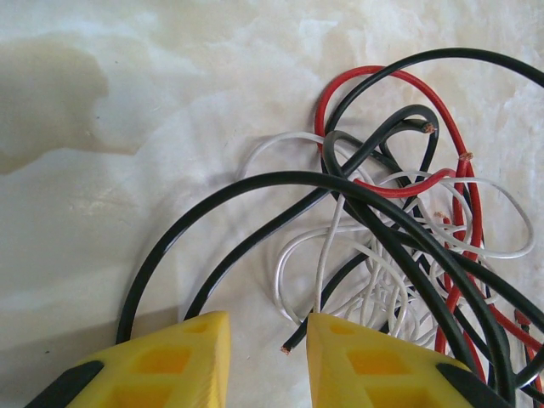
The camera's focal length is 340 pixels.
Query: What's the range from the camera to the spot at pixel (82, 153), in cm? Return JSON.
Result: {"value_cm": 7.7}
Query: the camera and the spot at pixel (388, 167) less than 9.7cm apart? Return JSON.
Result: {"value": false}
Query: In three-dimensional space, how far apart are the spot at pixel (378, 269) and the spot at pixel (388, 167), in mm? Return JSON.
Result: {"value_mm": 45}
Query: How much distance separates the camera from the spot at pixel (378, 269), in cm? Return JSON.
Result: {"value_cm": 13.8}
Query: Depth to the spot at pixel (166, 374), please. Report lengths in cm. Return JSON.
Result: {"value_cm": 6.1}
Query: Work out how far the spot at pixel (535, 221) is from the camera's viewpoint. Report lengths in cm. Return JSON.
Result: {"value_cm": 28.1}
